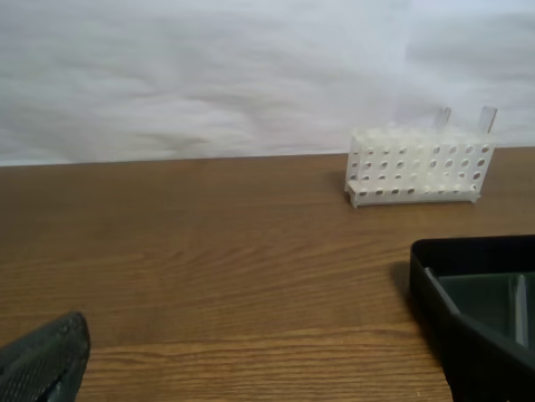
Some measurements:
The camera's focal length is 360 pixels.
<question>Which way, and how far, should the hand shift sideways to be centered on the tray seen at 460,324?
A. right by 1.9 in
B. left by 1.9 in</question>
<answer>A. right by 1.9 in</answer>
